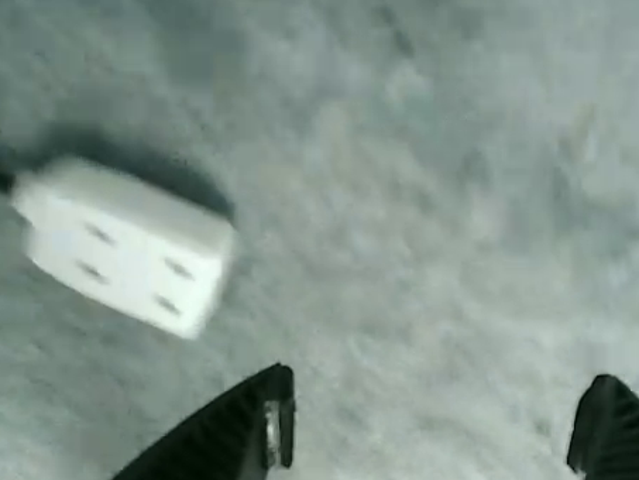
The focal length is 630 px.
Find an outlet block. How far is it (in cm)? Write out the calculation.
Position in the image: (126, 246)
Edge pixels: (90, 299), (141, 181)
Size in pixels = √((141 - 90)² + (299 - 181)²) = 129 px
Actual size ≈ 3.6 cm
Distance from the camera = focal length · actual size / size in pixels = 630 · 3.6 / 129 = 17.6 cm
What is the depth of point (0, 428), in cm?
21.7
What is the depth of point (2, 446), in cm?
22.1
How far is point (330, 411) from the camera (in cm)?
21.1
